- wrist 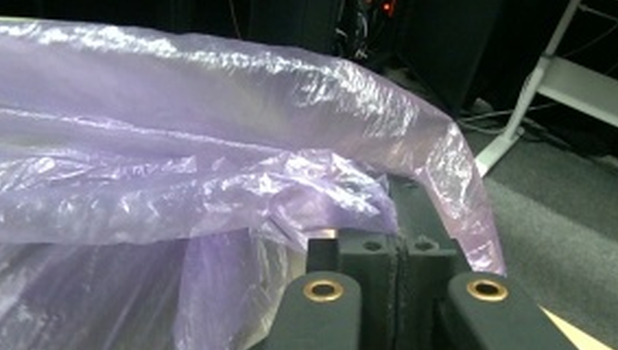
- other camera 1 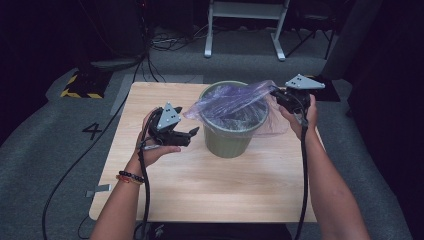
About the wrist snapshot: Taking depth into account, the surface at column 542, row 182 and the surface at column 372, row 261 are 182 cm apart.
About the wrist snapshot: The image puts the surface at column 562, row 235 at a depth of 147 cm.
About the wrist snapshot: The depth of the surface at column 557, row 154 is 185 cm.
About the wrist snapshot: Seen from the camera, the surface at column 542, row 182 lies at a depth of 169 cm.
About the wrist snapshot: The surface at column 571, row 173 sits 176 cm from the camera.
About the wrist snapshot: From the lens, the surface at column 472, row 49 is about 158 cm away.
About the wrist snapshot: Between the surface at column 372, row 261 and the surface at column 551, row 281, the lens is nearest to the surface at column 372, row 261.
